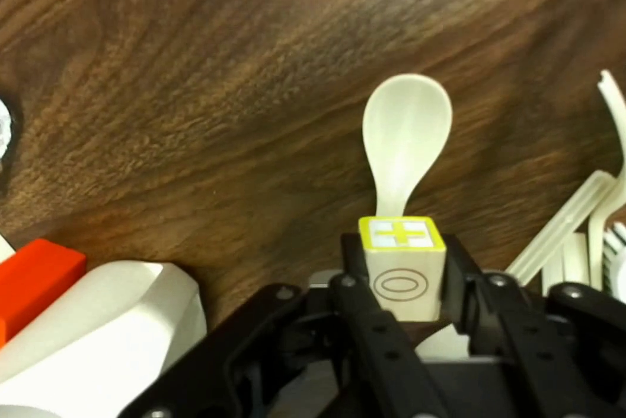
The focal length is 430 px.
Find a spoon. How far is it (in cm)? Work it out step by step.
Position in the image: (407, 111)
Endpoints: (407, 74), (407, 200)
Size in pixels = 200 - 74 = 126 px
Actual size ≈ 5.5 cm
Distance from the camera = focal length * actual size / size in pixels = 430 * 5.5 / 126 = 18.8 cm
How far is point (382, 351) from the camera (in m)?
0.090
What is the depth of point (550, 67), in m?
0.175
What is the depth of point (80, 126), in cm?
21.4
